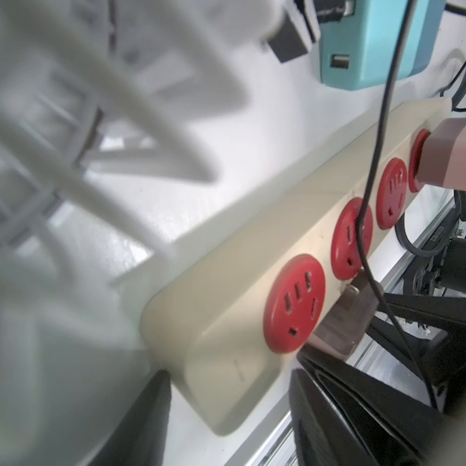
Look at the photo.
[request] An arrow in the image starts at the teal charger and ends at the power strip. Ignoring vertical movement, which way does it point, right or left?
[reply] Left.
[request] Assuming x increases rightward, does the teal charger have a larger x-coordinate than the image's centre pixel?
[reply] Yes.
